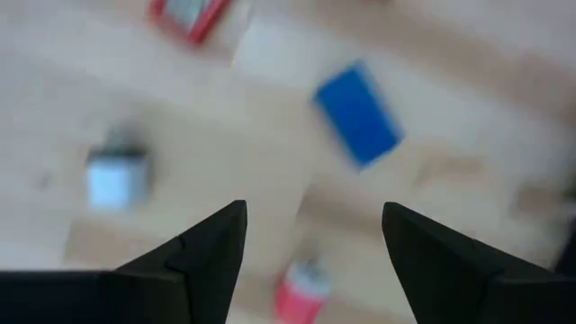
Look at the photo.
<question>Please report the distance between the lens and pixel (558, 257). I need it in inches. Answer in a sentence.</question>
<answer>The estimated depth of pixel (558, 257) from the camera is 9.0 inches.</answer>
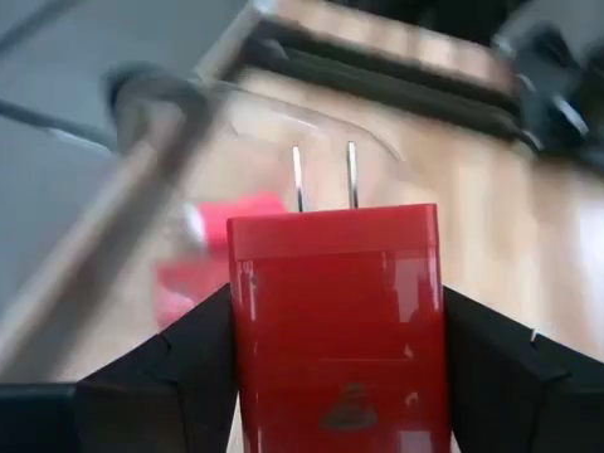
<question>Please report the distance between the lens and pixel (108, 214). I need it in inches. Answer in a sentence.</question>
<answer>The estimated depth of pixel (108, 214) from the camera is 12.0 inches.</answer>
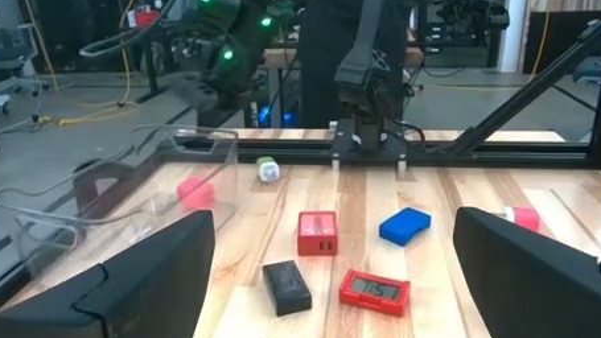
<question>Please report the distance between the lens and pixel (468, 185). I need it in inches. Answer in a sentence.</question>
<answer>The estimated depth of pixel (468, 185) from the camera is 25.3 inches.</answer>
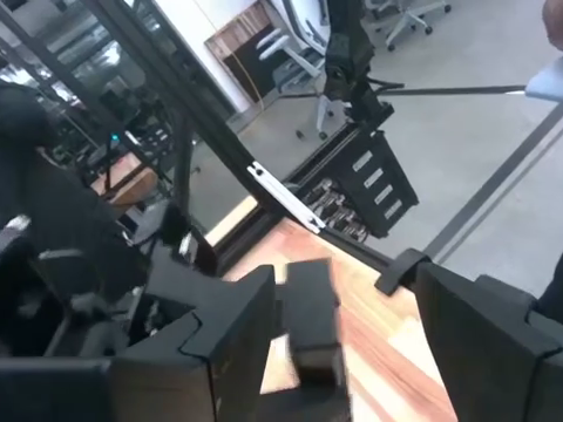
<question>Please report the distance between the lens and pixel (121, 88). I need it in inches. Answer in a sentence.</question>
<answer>The estimated depth of pixel (121, 88) from the camera is 110.3 inches.</answer>
